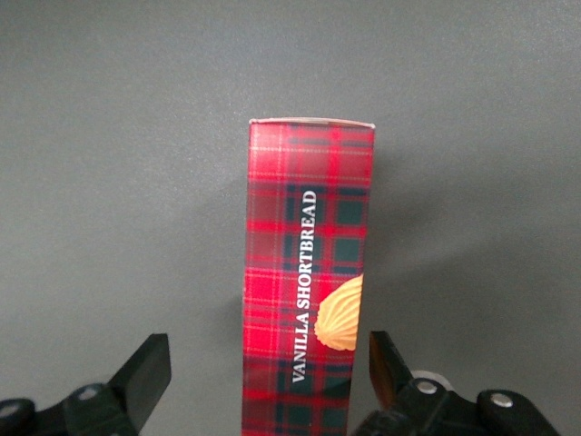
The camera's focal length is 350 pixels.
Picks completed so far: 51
(1) how far is it the point at (31, 265) to the red cookie box located at (306, 291)
Measure in meters. Format: JSON
Solution: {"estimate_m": 0.213}
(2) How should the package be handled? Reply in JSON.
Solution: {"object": "shortbread box", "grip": "gently by its two long sides", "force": "light", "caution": "avoid crushing the box or its contents"}
(3) How far is the point at (556, 288) located from the point at (526, 237) in meters? Format: JSON
Solution: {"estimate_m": 0.036}
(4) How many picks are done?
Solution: 51 picks
(5) Check which of the point at (31, 265) and the red cookie box located at (306, 291) is farther from the camera. Format: JSON
Solution: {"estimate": "point at (31, 265)"}
(6) Of the two, the point at (252, 148) and the point at (447, 297), which is closest to the camera? Format: JSON
Solution: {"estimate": "point at (252, 148)"}
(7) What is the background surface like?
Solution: Plain, matte grey
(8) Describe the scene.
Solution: A tall, narrow tartan box labelled "VANILLA SHORTBREAD" is seen against a plain grey surface, with a picture of a biscuit on its side. Two black gripper fingers reach in from the lower left and lower right, on either side of the box.
